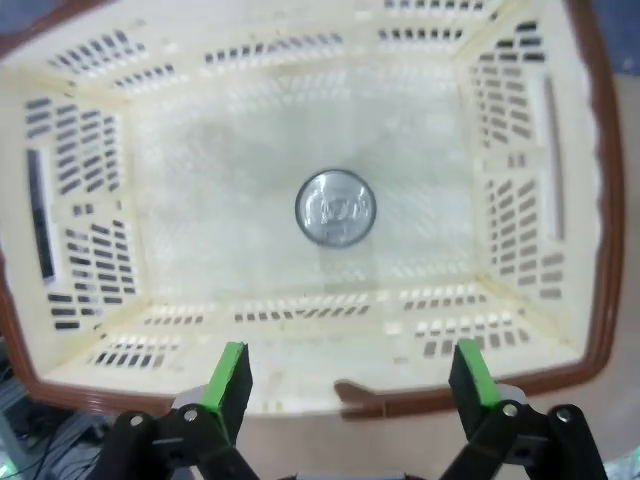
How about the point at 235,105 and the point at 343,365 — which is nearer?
the point at 343,365

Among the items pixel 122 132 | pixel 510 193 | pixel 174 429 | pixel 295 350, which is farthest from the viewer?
pixel 122 132

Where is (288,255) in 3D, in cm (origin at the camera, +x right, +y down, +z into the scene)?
(-3.0, 0.9, 35.9)

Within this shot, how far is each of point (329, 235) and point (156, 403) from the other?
5.63 inches

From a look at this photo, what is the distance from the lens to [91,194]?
0.940 ft

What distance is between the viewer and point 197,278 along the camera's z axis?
1.214 feet

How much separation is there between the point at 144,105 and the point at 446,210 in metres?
0.336

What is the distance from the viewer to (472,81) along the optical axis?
295 mm

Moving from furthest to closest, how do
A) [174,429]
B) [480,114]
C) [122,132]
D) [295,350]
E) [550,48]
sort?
[122,132]
[480,114]
[295,350]
[550,48]
[174,429]

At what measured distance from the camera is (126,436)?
3.10 inches

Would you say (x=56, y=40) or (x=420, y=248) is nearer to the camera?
(x=56, y=40)

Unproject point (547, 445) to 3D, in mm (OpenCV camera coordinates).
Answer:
(62, 54, 74)

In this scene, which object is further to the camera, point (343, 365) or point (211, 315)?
point (211, 315)

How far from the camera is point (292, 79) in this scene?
1.080 ft

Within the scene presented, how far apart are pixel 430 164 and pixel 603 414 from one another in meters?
0.446

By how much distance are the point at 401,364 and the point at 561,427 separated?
0.423ft

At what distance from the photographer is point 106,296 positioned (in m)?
0.301

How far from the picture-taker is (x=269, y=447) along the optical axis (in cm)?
40.5

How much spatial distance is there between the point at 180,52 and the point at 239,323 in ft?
0.761

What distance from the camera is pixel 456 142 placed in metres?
0.329

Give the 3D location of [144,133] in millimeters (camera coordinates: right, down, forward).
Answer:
(-188, -122, 348)

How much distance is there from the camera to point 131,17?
0.173 meters

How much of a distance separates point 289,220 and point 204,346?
15.2cm
